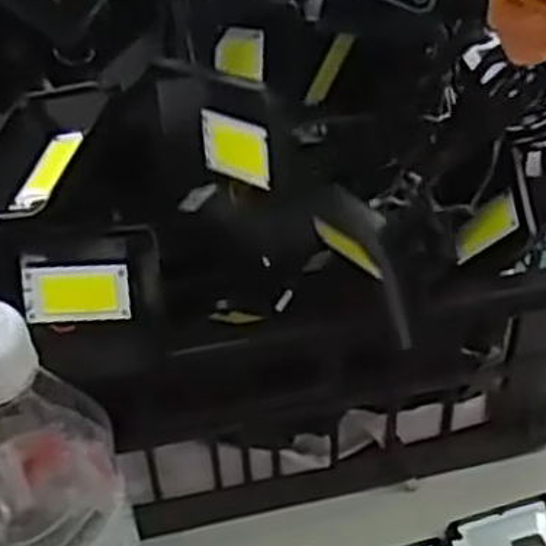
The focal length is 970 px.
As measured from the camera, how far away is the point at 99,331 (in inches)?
16.89

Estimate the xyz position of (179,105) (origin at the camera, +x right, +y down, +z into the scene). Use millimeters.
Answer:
(-38, -69, 403)

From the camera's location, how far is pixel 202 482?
0.523 meters

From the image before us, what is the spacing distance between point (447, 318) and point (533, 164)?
3.93 inches

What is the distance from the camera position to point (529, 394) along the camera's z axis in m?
0.527

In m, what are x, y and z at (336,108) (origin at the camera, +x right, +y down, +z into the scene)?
(0.033, -0.085, 0.495)

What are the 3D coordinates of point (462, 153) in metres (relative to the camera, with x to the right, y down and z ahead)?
(0.087, -0.055, 0.437)

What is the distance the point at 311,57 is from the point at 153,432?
198 mm

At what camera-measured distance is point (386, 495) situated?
1.747 ft

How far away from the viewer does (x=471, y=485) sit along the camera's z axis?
1.762ft

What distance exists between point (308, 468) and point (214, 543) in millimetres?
64

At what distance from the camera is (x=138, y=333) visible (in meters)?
0.431

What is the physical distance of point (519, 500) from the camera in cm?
52.5

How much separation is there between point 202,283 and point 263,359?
5.5cm

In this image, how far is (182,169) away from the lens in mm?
415

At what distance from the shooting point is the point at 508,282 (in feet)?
1.572

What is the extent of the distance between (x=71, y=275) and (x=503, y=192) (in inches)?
8.53

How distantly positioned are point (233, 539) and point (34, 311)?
0.575 feet
